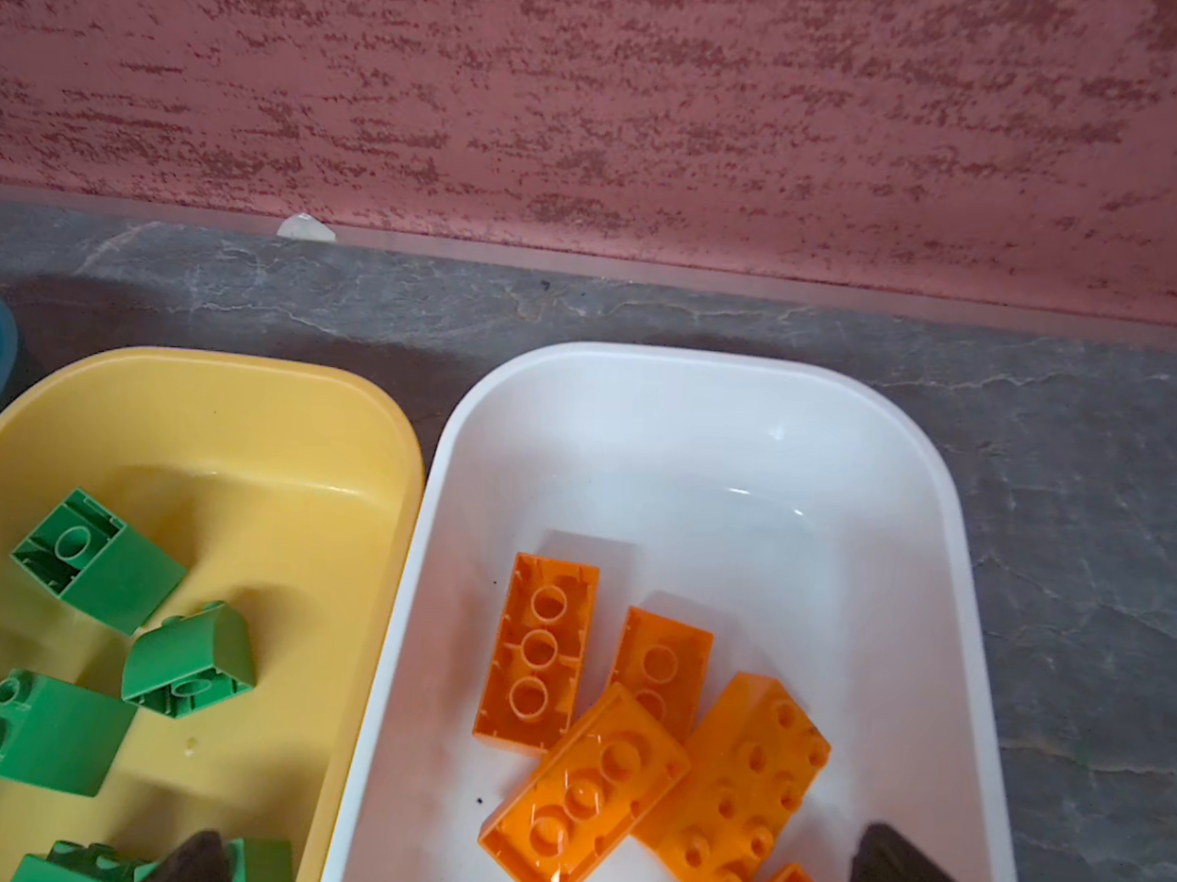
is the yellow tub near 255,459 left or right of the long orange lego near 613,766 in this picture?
left
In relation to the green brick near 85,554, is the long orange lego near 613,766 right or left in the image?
right
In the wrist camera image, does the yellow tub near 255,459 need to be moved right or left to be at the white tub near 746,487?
right
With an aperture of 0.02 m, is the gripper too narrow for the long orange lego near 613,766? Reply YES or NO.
YES.
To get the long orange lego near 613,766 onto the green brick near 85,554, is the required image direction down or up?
up
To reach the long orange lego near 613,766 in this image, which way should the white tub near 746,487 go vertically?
down
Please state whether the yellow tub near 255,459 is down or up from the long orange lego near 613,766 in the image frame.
up
